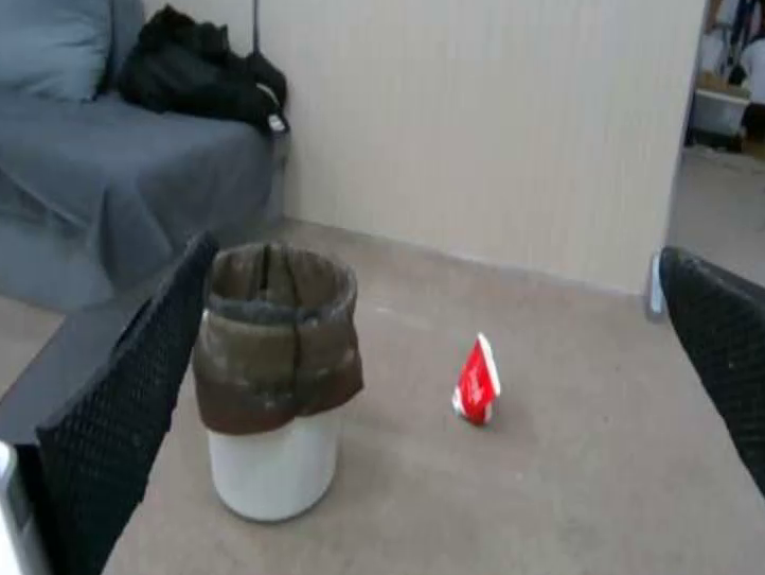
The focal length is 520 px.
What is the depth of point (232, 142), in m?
1.391
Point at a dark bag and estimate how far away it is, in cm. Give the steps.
Position in the image: (181, 67)
Edge pixels: (134, 48), (284, 101)
Apparent size = sqrt((284 - 134)^2 + (101 - 48)^2) = 159 px
Real size ≈ 48.3 cm
Depth = focal length * real size / apparent size = 520 * 48.3 / 159 = 158.0 cm
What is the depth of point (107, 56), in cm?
163.2
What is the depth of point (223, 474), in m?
0.756
